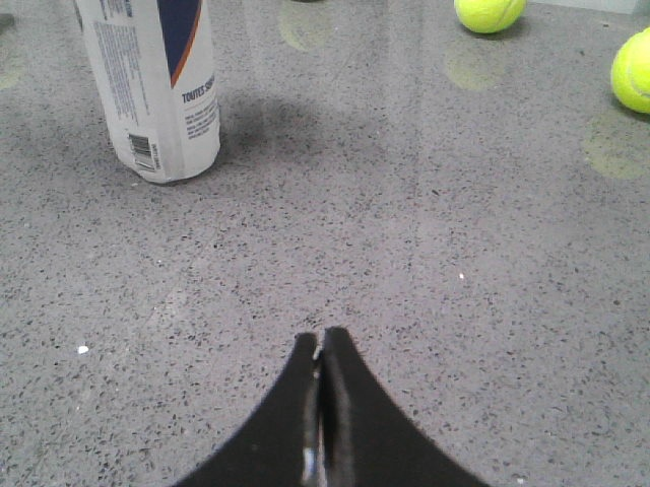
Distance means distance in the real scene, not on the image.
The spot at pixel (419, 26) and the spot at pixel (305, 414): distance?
519 mm
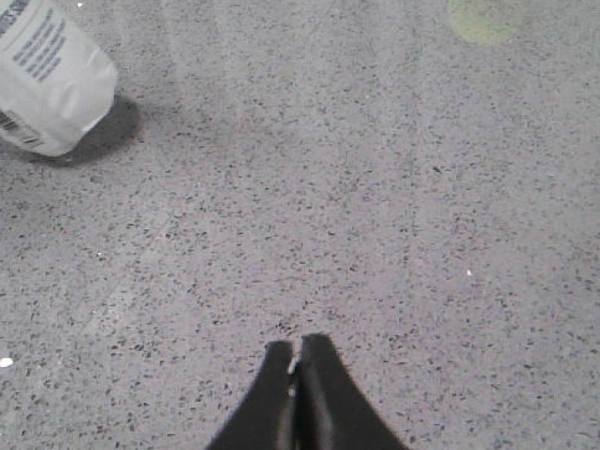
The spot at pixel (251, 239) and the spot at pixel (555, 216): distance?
157 mm
